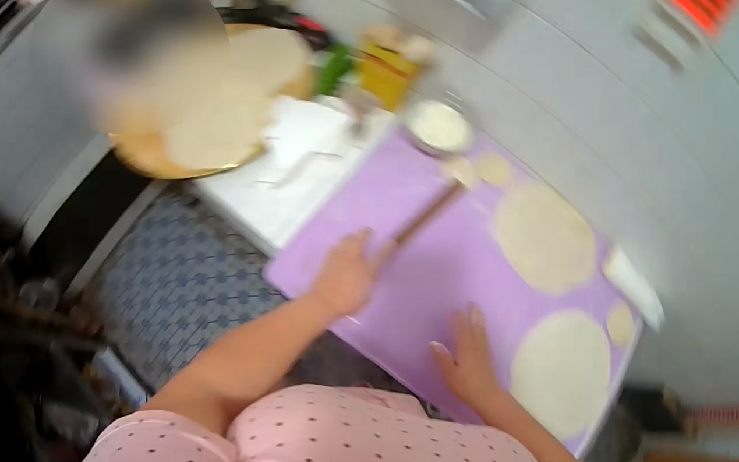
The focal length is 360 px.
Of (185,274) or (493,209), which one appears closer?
(493,209)

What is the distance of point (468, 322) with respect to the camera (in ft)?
1.71

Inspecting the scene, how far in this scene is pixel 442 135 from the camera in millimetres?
689

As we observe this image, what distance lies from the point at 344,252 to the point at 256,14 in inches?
28.44

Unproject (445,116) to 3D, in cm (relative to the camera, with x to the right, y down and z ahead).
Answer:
(15.5, -23.4, 69.6)

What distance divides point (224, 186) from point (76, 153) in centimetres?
130.1

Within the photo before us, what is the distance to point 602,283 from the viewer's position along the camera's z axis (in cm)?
64.1

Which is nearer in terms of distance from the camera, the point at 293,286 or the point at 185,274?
the point at 293,286

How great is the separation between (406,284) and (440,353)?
0.16 m

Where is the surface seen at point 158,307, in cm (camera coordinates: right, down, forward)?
(-85.8, 30.5, 126.1)

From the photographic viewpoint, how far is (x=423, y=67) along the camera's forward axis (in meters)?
0.64

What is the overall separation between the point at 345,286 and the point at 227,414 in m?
0.24

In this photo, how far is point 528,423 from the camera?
1.264 feet

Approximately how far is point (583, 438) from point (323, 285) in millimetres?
596

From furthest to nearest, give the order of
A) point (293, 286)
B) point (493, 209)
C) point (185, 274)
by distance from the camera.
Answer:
point (185, 274) → point (493, 209) → point (293, 286)

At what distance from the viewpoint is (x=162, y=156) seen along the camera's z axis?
24.70 inches

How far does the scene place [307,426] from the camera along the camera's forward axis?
0.717 ft

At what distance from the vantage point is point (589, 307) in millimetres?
627

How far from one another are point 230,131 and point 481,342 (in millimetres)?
571

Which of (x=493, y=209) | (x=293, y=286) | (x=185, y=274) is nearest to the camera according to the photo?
(x=293, y=286)

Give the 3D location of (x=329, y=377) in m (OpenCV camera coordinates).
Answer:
(-0.145, 0.535, 1.240)

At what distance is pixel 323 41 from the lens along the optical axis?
0.76 metres
